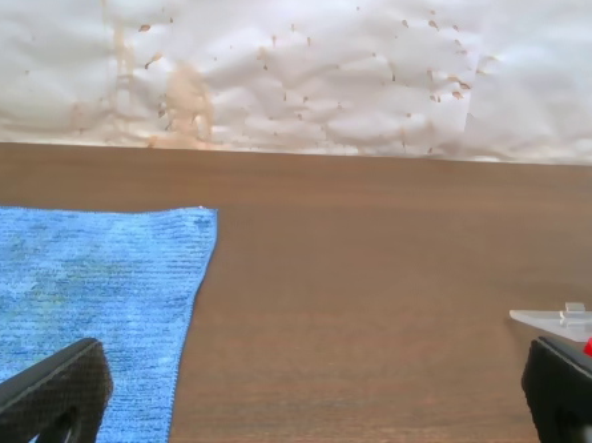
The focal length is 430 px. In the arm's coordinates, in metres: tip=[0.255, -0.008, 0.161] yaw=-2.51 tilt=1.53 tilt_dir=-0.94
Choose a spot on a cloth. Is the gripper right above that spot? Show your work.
Cloth: at (36, 295)
Where the gripper would land: below the image
Gap right in the image ≈ -0.213 m
Gap up in the image ≈ 0.179 m
Image right, in the arm's axes = (cos(yaw), sin(yaw)) = (cos(-2.51), sin(-2.51)) = (-0.807, -0.590)
Image up, in the arm's axes = (-sin(yaw), cos(yaw)) = (0.590, -0.807)
Move = gap right * image right + gap up * image up = -0.213 * (-0.807, -0.590) + 0.179 * (0.590, -0.807) = (0.278, -0.019) m
New position = tip + move = (0.255, -0.008) + (0.278, -0.019) = (0.533, -0.027) m
Length of the move = sqrt(0.278^2 + (-0.019)^2) = 0.279 m
Lined up (within 0.02 m)? 0.279 >= 0.02, so no
